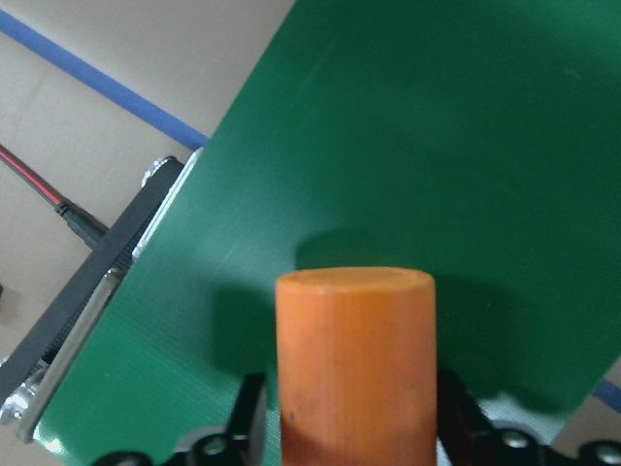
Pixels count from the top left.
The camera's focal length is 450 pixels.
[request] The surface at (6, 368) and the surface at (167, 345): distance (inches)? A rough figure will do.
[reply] 3
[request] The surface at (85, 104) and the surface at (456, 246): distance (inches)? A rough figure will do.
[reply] 8
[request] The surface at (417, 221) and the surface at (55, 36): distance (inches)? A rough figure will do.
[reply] 9
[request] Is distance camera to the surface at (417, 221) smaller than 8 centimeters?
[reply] no
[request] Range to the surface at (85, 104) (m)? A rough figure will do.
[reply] 0.24
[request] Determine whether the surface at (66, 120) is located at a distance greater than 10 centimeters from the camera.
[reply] yes
